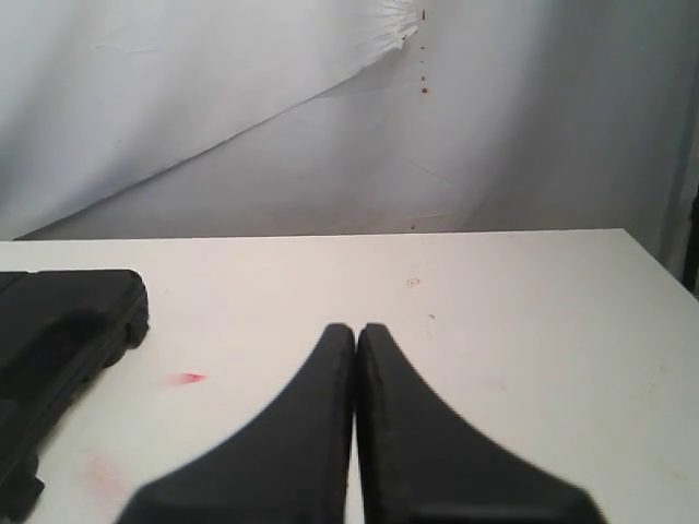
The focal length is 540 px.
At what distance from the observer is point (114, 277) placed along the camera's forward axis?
508mm

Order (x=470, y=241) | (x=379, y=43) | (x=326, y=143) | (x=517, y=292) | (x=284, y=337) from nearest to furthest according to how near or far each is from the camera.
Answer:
1. (x=284, y=337)
2. (x=517, y=292)
3. (x=470, y=241)
4. (x=379, y=43)
5. (x=326, y=143)

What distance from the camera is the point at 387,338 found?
10.6 centimetres

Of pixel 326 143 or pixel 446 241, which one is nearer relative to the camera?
pixel 446 241

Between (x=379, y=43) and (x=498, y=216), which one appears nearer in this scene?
(x=379, y=43)

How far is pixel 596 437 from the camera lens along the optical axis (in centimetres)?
38.3

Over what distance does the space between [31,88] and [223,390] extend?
0.767 m

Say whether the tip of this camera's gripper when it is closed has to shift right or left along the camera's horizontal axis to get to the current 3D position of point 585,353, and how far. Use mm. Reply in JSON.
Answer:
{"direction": "right", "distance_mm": 203}

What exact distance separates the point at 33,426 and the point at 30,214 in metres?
0.810

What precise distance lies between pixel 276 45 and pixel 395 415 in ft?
2.967

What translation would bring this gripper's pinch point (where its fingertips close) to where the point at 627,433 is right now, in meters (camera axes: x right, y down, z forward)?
(0.196, 0.103, 0.265)

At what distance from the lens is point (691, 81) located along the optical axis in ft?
2.972

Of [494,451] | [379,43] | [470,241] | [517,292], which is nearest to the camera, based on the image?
[494,451]

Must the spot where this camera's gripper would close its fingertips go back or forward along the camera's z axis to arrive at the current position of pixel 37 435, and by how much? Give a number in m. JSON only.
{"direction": "forward", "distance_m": 0.237}

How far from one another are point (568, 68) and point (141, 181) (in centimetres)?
77.8

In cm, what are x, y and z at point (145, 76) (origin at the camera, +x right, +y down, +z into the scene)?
(-34.6, -27.9, 92.5)

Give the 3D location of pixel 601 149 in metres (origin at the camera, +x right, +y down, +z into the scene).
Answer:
(0.446, -0.162, 0.958)

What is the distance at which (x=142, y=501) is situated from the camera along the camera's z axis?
0.173ft

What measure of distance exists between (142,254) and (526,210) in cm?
68.0

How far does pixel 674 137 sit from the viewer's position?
944 millimetres

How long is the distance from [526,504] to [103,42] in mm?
1018

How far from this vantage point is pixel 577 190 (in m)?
0.991

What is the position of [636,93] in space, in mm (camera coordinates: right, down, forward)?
(486, -249, 919)

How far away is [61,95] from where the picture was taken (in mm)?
940

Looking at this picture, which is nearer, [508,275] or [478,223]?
[508,275]

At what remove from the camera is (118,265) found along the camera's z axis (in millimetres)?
663

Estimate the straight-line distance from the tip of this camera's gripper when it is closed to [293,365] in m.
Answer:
0.361
